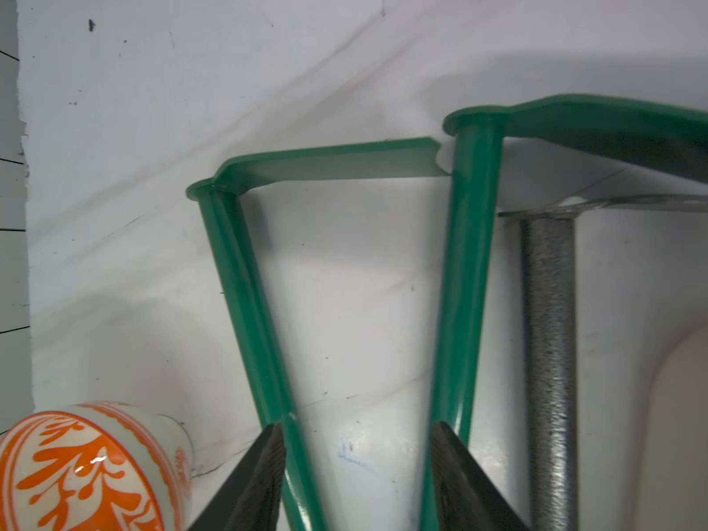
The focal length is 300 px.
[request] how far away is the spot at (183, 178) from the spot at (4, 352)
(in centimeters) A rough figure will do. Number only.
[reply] 21
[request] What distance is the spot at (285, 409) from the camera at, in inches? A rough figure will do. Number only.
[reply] 7
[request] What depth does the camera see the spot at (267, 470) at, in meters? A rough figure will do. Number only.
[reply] 0.07
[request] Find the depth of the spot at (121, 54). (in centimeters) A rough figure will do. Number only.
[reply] 19
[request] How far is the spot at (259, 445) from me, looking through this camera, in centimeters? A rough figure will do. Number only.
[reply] 8
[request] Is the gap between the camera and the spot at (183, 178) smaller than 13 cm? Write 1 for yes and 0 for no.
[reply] 0
